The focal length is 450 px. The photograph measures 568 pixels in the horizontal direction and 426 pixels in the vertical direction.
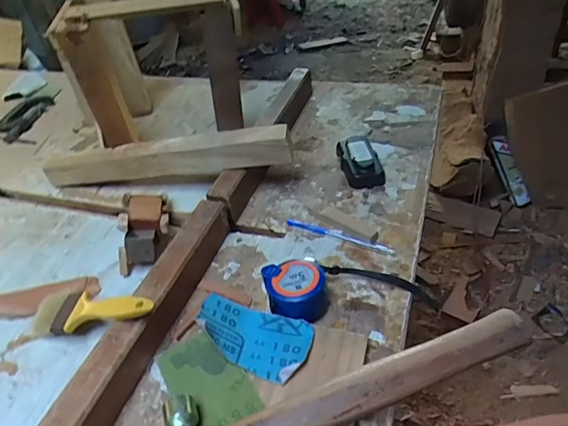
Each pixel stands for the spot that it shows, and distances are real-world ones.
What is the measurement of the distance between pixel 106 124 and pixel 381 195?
16.94 inches

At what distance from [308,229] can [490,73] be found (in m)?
1.577

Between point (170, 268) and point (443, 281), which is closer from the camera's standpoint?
point (170, 268)

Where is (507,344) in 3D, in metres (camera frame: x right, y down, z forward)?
(0.188, 0.111, 0.377)

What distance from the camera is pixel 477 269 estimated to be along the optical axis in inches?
55.30

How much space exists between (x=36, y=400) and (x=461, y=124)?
1724mm

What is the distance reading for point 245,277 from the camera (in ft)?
1.681

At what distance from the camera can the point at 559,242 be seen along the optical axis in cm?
145.9

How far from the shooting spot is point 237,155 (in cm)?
59.0

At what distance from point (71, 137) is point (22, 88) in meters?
0.315

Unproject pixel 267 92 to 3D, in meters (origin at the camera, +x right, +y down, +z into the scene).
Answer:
(-0.034, -0.248, 0.916)

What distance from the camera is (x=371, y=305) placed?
18.40 inches

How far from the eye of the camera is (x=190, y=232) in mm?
509

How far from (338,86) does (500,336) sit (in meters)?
0.625

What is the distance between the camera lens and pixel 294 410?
35.1 cm

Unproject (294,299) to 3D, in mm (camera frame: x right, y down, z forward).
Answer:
(10, 84, 435)

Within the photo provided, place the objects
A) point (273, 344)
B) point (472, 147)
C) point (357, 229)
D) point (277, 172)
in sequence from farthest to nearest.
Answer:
point (472, 147) > point (277, 172) > point (357, 229) > point (273, 344)

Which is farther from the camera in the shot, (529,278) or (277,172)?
(529,278)

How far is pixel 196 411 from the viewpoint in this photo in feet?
1.199

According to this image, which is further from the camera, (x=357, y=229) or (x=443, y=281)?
(x=443, y=281)

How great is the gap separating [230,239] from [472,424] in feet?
2.917

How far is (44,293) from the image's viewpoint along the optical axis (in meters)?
0.524

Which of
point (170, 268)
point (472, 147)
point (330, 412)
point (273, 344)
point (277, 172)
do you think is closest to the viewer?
point (330, 412)
